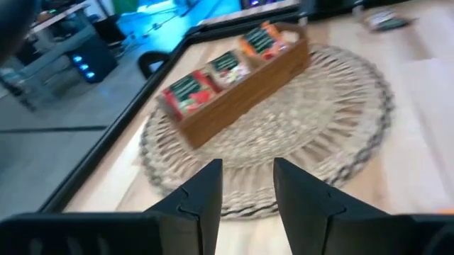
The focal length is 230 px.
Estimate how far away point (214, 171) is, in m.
0.090
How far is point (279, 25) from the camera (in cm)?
38.1
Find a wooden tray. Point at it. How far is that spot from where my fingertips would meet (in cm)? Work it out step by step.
Where the fingertips would meet: pixel (249, 169), depth ~ 11.0 cm
Wooden tray: pixel (201, 125), depth ~ 31.1 cm
Forward = object depth - fingertip depth = 31.1 - 11.0 = 20.1 cm
Right of the fingertips ~ -4.7 cm
Down from the fingertips ~ -2.5 cm
Total distance = sqrt(forward**2 + right**2 + down**2) = sqrt(20.1**2 + (-4.7)**2 + (-2.5)**2) = 20.8 cm
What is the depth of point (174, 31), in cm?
356.7
